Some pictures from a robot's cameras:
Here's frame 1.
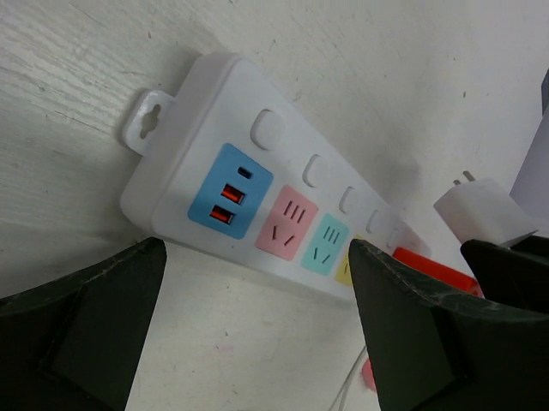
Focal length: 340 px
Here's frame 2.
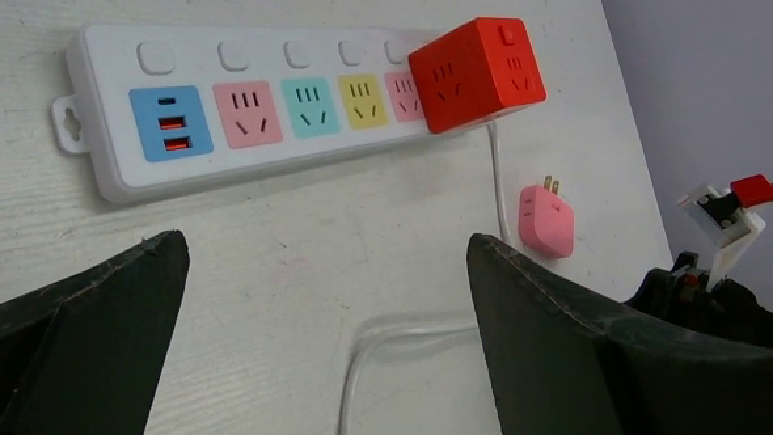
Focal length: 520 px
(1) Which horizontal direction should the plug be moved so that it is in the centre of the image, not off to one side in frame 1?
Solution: left
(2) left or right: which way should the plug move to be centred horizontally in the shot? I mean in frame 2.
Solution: left
